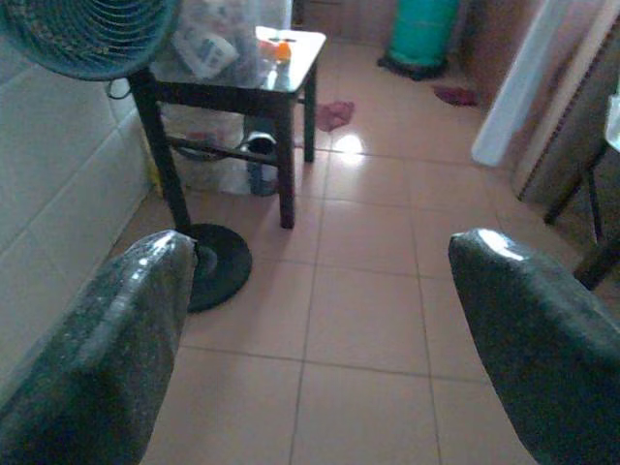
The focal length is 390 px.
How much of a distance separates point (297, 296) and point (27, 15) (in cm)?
74.2

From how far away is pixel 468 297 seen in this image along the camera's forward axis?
9.3 centimetres

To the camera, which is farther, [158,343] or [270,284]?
[270,284]

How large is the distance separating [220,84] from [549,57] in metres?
0.979

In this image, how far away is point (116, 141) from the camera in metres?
1.008

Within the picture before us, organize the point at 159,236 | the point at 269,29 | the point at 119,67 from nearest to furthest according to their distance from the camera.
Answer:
the point at 159,236
the point at 119,67
the point at 269,29

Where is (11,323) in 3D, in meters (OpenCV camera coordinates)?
(-0.575, 0.179, 0.748)

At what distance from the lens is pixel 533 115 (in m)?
1.263

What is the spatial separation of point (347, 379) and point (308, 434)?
0.458 feet

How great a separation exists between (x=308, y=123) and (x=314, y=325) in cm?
68.2

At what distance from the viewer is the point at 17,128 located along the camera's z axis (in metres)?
0.719

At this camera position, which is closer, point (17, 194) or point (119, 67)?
point (119, 67)

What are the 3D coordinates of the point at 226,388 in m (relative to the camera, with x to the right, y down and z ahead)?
(-0.182, 0.343, 0.841)

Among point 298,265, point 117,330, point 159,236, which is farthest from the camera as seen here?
point 298,265

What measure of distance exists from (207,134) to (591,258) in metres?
0.977

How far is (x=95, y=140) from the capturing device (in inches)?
36.58

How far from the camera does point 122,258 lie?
78 millimetres

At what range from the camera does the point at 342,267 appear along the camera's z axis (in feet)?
3.485

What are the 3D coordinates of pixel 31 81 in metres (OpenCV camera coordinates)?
(-0.528, -0.280, 0.736)

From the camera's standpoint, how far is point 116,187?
103.1cm

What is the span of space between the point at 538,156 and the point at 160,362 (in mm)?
1357

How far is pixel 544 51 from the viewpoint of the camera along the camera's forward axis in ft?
3.757
